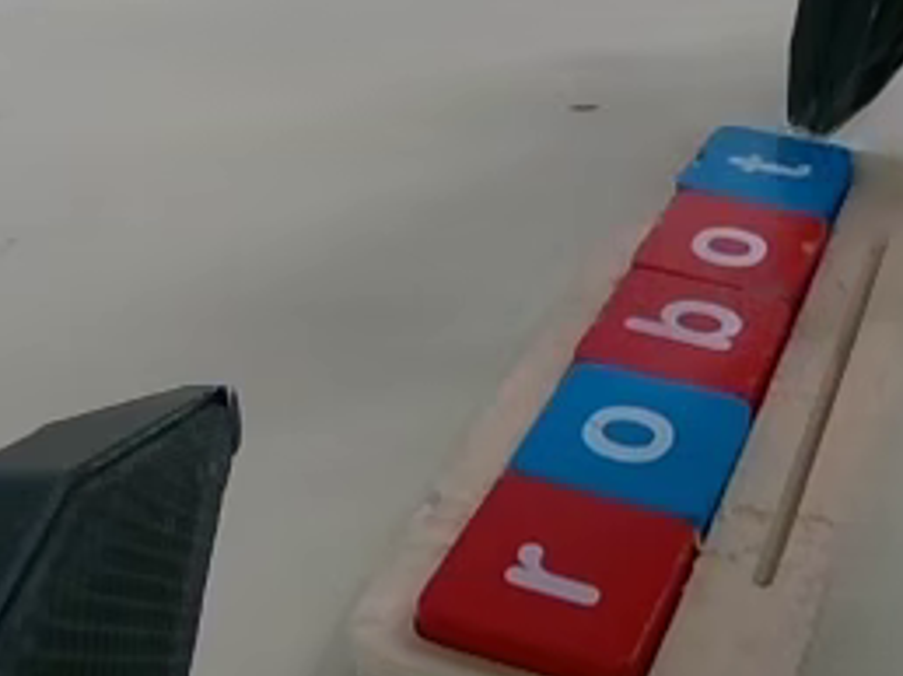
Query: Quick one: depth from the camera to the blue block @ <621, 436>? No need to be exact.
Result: 22 centimeters
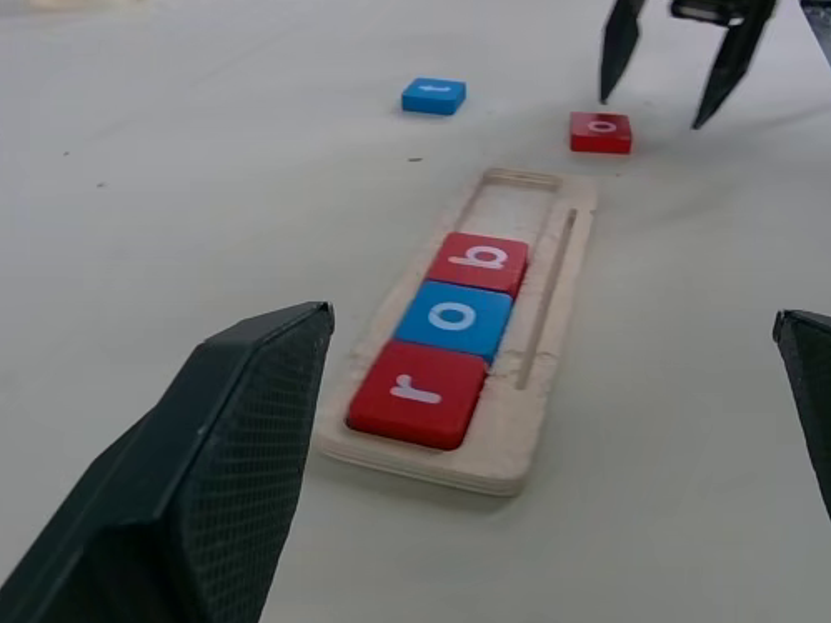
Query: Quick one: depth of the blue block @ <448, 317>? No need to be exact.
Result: 20 centimeters
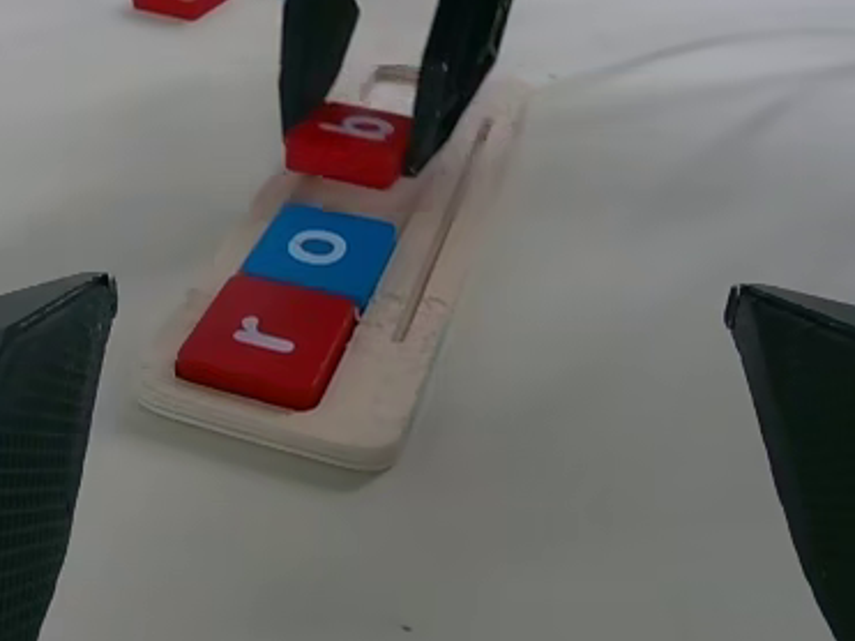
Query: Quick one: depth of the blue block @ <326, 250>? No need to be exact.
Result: 21 centimeters
